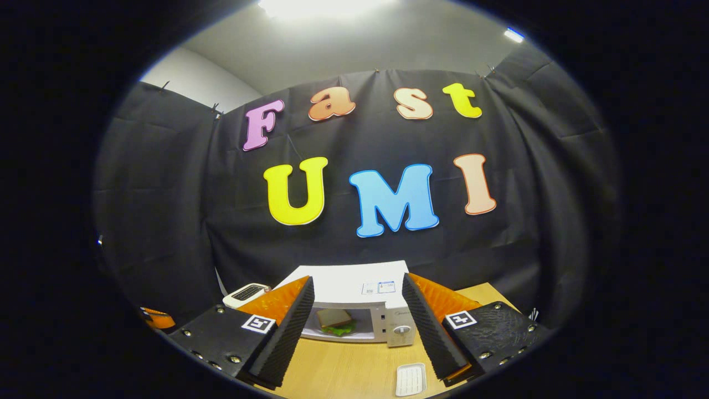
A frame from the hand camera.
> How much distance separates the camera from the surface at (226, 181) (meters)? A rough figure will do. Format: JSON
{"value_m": 0.75}
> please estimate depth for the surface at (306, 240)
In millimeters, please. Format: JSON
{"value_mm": 729}
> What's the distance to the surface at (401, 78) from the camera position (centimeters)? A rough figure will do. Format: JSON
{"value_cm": 70}
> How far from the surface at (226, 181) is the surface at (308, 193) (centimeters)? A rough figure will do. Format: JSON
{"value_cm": 49}
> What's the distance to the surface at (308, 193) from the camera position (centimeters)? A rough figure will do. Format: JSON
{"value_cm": 72}
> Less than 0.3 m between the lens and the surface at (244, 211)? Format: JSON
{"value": false}
